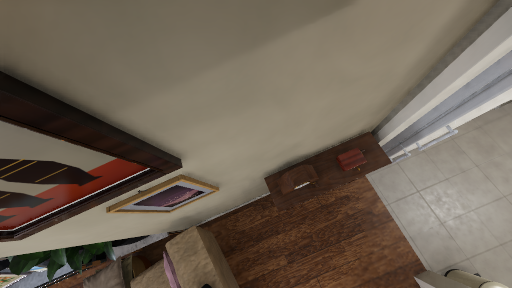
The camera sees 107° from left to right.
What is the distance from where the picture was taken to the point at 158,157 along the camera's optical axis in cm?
52.5

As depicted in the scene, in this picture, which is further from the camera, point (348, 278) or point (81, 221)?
point (348, 278)

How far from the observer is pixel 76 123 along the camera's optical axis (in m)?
0.325

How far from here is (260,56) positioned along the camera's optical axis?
39.6 cm

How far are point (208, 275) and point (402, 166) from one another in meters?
2.195

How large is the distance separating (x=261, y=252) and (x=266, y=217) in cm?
35.7

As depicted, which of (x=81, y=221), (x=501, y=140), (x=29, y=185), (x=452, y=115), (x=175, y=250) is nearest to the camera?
(x=29, y=185)

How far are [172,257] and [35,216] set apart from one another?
3.190 ft

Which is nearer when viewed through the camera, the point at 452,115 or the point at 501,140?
the point at 452,115

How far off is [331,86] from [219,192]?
98.0 cm

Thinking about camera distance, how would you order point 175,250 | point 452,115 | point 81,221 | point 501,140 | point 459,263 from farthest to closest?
point 501,140, point 459,263, point 175,250, point 452,115, point 81,221

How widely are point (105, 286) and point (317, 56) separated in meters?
2.512

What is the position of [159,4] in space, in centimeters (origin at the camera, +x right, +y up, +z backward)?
(-12.9, 18.6, -25.3)

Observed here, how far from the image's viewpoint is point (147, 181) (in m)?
0.630

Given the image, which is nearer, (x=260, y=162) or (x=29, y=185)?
(x=29, y=185)

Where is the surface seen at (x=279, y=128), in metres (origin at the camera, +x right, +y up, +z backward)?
(0.093, 0.061, -0.749)

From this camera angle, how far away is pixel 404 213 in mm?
1941

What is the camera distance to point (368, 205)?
2021 mm

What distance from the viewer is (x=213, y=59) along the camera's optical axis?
1.177 ft

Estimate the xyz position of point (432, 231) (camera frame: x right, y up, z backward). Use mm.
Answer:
(1721, -853, -1851)

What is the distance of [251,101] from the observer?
1.711 ft

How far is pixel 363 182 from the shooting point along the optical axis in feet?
6.907

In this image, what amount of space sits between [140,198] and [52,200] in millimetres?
257
